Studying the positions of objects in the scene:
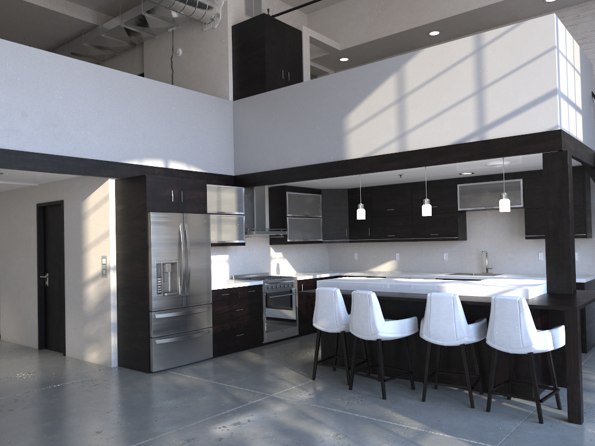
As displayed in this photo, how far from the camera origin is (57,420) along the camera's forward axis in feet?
13.7

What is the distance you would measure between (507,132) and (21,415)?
16.8 feet

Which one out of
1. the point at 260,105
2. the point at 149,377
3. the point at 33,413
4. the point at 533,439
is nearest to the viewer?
the point at 533,439

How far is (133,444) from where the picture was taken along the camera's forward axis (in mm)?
3638

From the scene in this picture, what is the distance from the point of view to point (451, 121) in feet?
17.9

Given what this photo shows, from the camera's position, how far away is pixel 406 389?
4.81 m

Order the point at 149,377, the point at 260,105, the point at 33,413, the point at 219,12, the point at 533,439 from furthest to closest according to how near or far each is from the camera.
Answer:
the point at 219,12 > the point at 260,105 > the point at 149,377 > the point at 33,413 > the point at 533,439

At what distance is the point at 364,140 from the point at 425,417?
10.8 feet

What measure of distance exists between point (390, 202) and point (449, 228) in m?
1.06

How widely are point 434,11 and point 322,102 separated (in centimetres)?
256

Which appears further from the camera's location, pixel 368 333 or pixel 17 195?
pixel 17 195

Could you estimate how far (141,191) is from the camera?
5.73m

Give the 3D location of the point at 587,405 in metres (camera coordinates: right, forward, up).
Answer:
(2.39, 4.25, -1.44)

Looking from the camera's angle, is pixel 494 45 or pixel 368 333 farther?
pixel 494 45

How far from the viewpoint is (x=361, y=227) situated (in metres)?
8.51

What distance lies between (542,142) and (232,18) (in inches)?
194

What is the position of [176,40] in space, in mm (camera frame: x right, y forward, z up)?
(-1958, 8369, 3088)

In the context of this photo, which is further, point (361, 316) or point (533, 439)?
point (361, 316)

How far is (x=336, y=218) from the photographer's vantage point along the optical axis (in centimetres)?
865

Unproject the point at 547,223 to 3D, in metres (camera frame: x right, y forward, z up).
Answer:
(2.35, 4.86, 0.07)

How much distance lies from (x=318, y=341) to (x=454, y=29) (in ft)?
17.9

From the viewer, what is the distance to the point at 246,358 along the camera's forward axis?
6264 millimetres

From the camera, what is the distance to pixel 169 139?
21.9ft
